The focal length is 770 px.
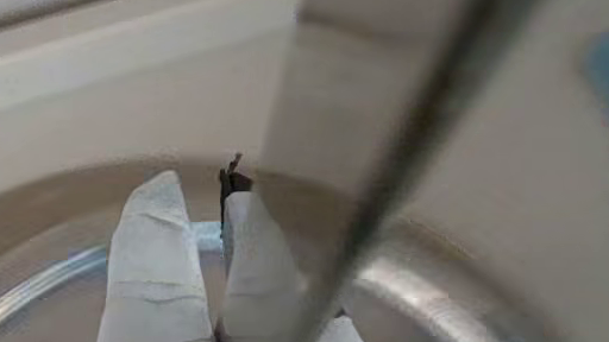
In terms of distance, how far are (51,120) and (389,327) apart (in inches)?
5.94

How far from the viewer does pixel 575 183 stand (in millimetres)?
316

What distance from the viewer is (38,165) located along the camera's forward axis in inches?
11.25

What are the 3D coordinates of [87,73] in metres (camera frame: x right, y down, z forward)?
(-0.086, -0.039, 0.299)

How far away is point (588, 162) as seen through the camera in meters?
0.321

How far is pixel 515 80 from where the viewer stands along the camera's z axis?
0.333 m

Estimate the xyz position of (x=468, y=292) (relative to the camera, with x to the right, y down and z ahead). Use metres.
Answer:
(0.057, 0.044, 0.286)

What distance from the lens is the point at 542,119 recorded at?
0.327 meters

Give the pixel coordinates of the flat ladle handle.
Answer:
(418,101)

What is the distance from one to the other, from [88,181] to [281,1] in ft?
0.341

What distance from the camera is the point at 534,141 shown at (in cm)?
32.2

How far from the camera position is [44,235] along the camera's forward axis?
10.61 inches

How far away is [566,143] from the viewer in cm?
32.4
